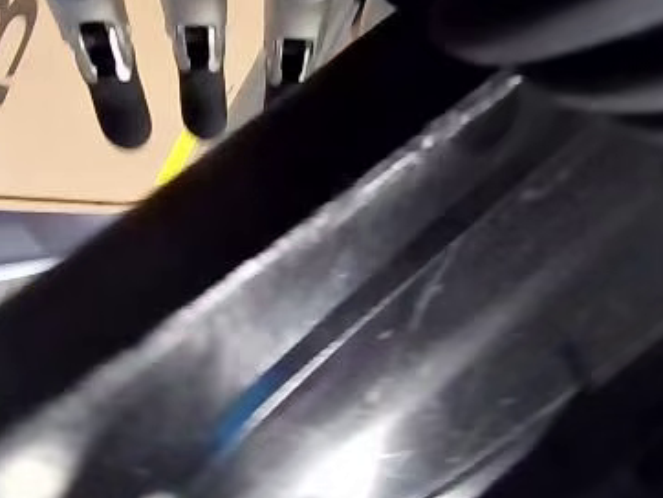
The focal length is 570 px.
Query: Which is further into the scene, the spot at column 275, row 363 or the spot at column 541, row 41?
Result: The spot at column 275, row 363.
Query: Quick one: depth of the spot at column 506, row 248?
Result: 19.4 cm.
Query: Give me the difference in range between the spot at column 259, row 310 and the spot at column 74, row 411, the first being farther.
Result: 3.2 cm.
Query: What's the distance to the spot at column 8, row 458 from the camera position?
Result: 8.6 cm.
Query: Guess how far the spot at column 160, row 359 is from the lens.
Result: 10.2 cm.
Query: distance from the spot at column 275, row 363 to the spot at column 541, row 41?
Result: 8.2 cm.
